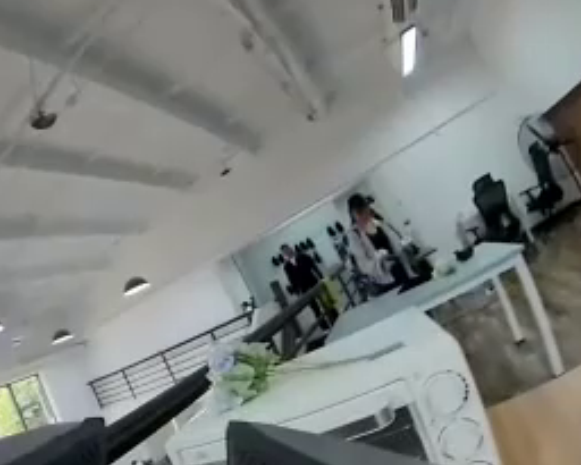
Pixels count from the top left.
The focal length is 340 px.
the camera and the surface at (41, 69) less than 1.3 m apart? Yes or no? no
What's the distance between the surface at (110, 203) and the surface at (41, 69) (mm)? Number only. 3491
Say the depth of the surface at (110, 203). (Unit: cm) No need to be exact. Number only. 536
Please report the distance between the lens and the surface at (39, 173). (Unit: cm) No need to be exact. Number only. 354
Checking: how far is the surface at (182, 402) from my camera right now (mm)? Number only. 1019
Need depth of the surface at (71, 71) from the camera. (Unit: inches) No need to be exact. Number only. 95
